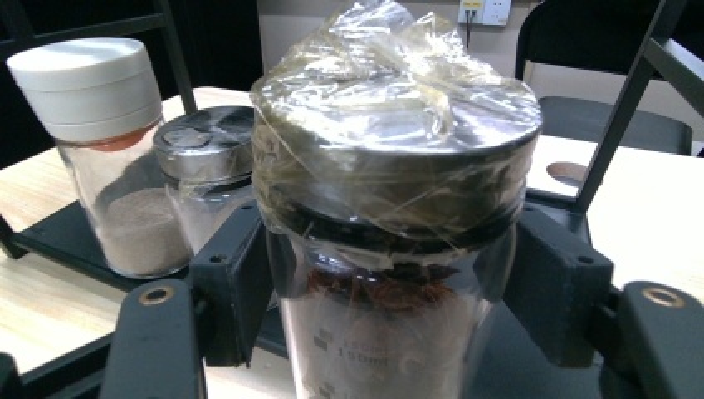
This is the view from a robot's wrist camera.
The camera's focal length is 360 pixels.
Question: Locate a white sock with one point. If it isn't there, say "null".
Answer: null

